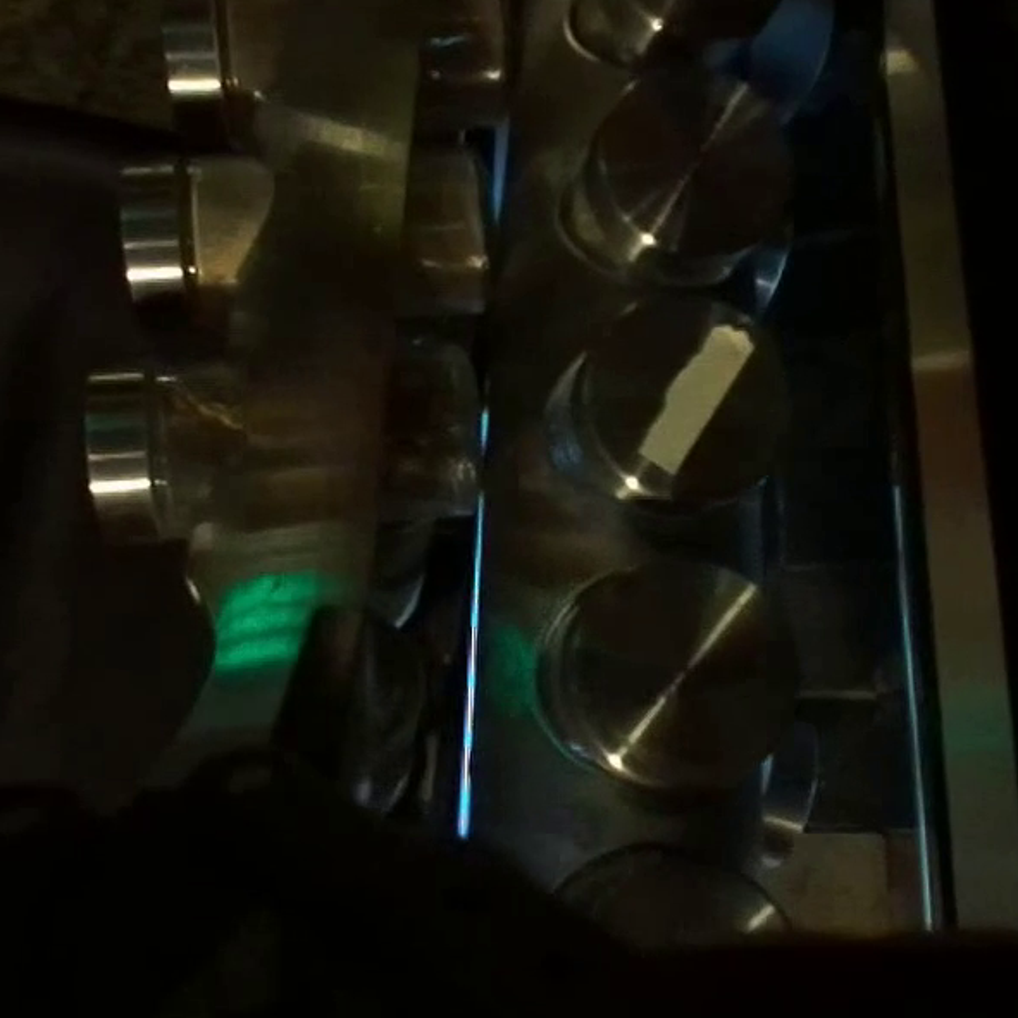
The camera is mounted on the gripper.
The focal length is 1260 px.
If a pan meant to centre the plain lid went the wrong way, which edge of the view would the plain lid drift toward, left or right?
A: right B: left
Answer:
A
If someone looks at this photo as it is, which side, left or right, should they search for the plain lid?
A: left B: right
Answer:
B
